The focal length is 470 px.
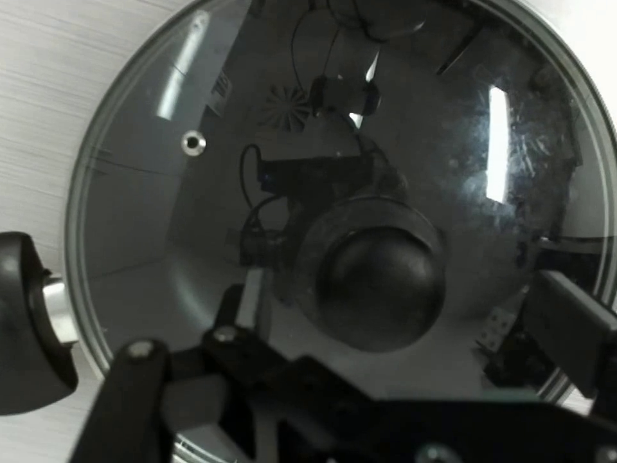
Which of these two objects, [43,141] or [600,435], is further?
[43,141]

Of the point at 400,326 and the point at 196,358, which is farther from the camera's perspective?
the point at 400,326

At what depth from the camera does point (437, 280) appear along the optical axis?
169 mm

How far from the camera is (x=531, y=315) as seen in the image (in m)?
0.158

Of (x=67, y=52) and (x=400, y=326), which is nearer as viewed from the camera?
(x=400, y=326)

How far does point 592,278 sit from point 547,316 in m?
0.095

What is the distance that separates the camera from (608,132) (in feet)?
0.687

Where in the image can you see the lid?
(140, 173)

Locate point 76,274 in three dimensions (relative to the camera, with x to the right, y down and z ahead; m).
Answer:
(-0.104, 0.019, 0.212)

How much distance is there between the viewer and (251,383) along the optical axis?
0.097m

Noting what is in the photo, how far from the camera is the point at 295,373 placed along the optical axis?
9.4cm

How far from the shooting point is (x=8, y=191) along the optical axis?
30.4 centimetres

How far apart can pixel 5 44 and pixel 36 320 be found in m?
0.181

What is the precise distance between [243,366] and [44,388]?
0.541ft

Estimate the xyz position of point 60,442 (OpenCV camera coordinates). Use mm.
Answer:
(-179, 152, 340)

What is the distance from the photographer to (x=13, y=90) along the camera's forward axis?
0.292 metres

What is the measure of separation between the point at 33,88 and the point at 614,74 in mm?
375

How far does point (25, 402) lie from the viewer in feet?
0.723
